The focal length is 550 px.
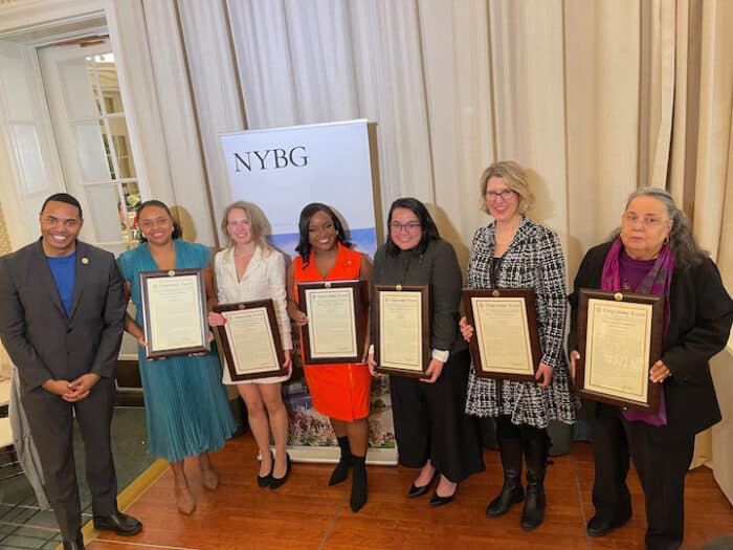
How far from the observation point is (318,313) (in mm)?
2717

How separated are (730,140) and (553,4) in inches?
41.8

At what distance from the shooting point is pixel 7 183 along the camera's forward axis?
3971 millimetres

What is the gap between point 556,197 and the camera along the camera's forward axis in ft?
9.48

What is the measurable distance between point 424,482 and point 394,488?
0.19 meters

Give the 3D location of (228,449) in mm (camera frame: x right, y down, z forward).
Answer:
(-905, 1149, 3617)

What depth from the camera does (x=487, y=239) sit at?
2.42m

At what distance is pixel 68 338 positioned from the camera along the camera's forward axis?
251cm

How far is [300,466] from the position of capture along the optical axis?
3344 millimetres

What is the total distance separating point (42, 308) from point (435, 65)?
2.29 meters

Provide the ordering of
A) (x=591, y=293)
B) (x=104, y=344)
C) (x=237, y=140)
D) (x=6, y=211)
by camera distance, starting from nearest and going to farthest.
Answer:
(x=591, y=293), (x=104, y=344), (x=237, y=140), (x=6, y=211)

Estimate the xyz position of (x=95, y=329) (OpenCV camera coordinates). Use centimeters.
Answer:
(-127, 26, 259)

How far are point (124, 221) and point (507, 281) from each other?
316 centimetres

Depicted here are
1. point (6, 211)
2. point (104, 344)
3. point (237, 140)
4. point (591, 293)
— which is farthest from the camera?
point (6, 211)

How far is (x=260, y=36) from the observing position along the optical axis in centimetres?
326

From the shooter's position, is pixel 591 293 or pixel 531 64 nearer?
pixel 591 293

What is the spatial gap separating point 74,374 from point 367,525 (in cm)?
157

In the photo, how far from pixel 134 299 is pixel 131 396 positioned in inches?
77.0

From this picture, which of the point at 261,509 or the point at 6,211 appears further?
the point at 6,211

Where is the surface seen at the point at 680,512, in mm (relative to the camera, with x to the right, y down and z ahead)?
(1261, 955, 2213)

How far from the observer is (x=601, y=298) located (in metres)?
2.02

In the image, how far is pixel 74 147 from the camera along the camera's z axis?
4.19 metres

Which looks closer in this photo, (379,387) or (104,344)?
(104,344)
